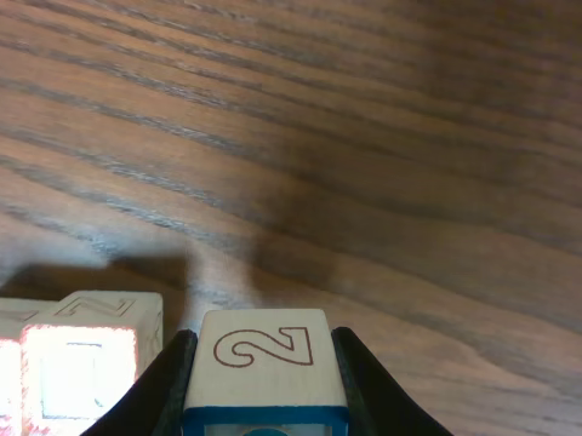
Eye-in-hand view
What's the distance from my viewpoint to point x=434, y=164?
Around 13.2 centimetres.
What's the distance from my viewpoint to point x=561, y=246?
Around 13.9 centimetres.
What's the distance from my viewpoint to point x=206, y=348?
Around 8.1 centimetres.
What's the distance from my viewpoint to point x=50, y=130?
Around 11.8 centimetres.
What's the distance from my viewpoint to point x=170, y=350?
Around 8.3 centimetres.
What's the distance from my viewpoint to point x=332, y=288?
Around 13.3 centimetres.
